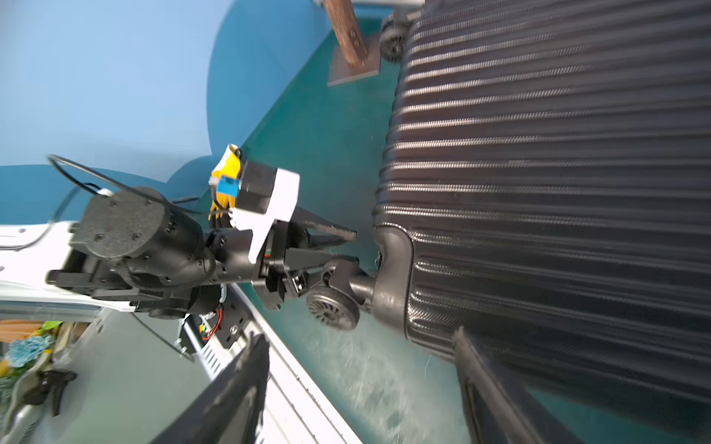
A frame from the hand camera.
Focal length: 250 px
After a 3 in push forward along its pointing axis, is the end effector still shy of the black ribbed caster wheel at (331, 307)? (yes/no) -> yes
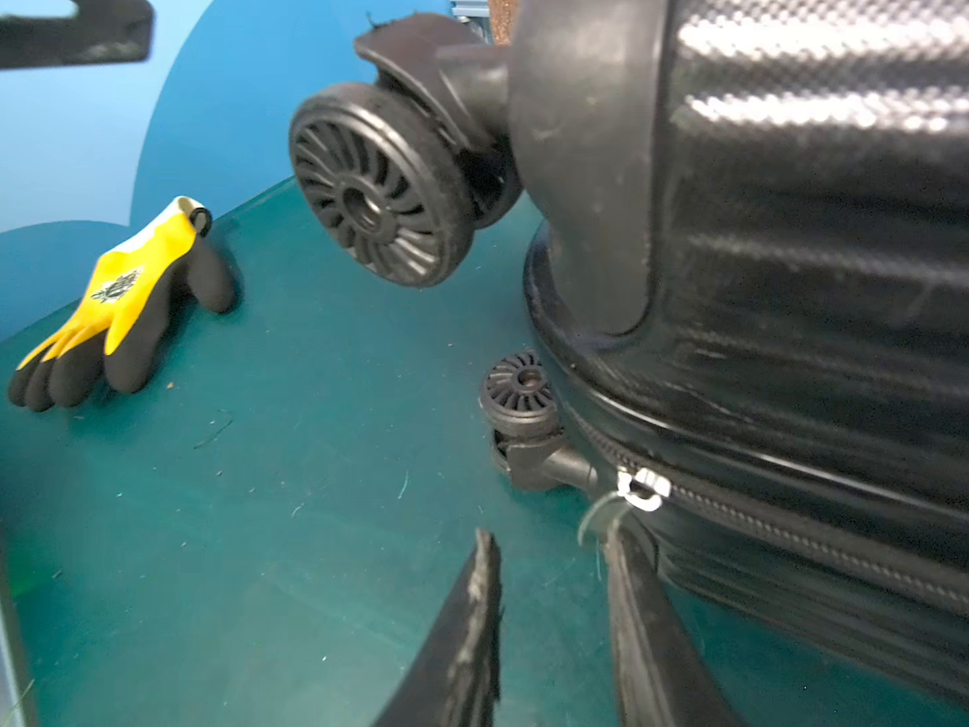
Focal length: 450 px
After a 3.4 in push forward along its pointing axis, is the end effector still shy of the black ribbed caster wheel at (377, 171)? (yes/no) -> no
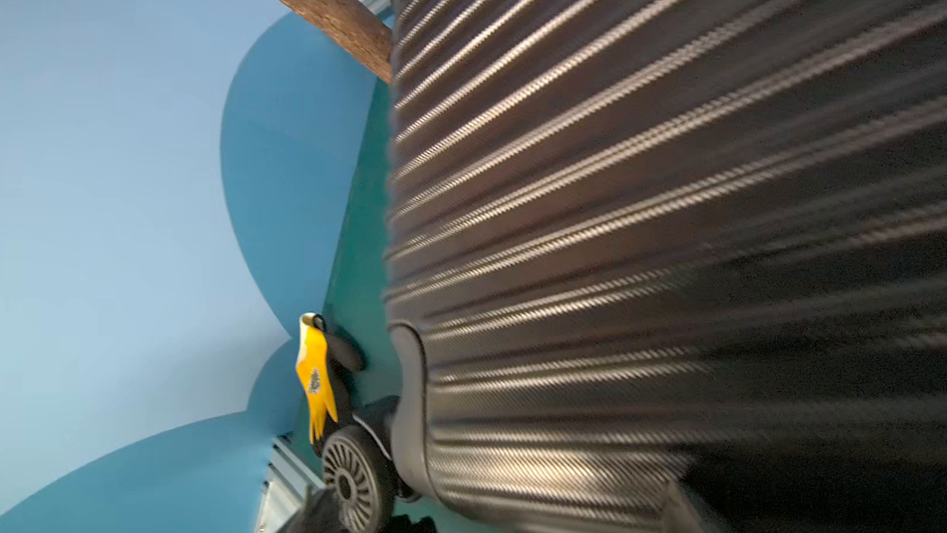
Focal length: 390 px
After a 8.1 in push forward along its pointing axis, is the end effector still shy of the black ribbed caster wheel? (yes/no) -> no
